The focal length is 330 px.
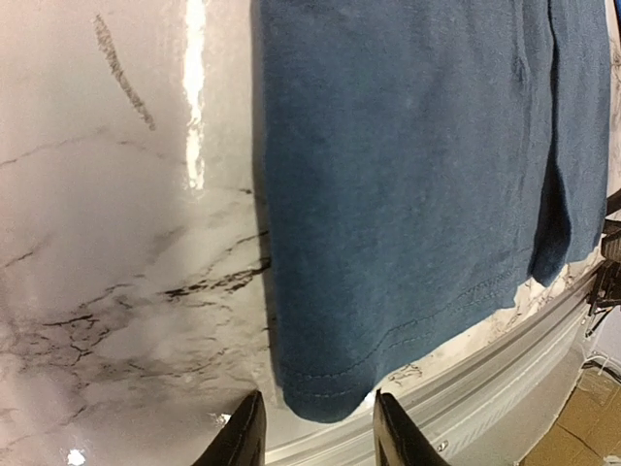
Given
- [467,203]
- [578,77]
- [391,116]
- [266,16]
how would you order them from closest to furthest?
[266,16] < [391,116] < [467,203] < [578,77]

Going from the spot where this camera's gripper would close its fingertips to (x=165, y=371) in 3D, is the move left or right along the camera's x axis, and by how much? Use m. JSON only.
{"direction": "left", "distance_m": 0.041}

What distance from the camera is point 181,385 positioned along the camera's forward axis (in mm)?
79

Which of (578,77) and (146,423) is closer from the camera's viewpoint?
(146,423)

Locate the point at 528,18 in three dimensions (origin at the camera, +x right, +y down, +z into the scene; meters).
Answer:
(0.092, -0.095, 0.099)

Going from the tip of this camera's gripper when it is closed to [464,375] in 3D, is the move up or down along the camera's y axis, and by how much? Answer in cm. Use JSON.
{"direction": "down", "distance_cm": 2.2}

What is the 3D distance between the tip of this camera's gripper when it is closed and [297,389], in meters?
0.010

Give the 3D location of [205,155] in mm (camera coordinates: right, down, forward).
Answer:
(-24, -18, 66)

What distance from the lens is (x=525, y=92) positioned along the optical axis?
109mm

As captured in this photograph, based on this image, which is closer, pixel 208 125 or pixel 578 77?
pixel 208 125

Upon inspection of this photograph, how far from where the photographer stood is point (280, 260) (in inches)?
3.14

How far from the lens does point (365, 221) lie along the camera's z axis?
85 millimetres

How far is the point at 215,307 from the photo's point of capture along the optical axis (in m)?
0.078

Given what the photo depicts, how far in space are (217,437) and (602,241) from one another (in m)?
0.364

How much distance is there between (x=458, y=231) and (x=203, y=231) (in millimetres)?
85

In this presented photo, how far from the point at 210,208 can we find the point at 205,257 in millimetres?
12

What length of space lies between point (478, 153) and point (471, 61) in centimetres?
3.3

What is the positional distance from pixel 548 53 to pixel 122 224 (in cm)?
18.1

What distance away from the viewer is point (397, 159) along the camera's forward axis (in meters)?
0.086

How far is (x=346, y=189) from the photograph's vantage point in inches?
3.11

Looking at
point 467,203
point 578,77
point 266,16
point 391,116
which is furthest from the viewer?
point 578,77

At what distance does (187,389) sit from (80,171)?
63 millimetres

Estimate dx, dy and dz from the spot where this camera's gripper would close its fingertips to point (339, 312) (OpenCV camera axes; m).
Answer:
(0.005, -0.033, -0.005)

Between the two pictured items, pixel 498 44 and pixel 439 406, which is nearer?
pixel 498 44

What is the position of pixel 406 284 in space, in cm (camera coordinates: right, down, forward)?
(2.9, 1.5, 10.4)

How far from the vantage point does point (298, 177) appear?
0.241 ft

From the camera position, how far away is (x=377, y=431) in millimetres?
85
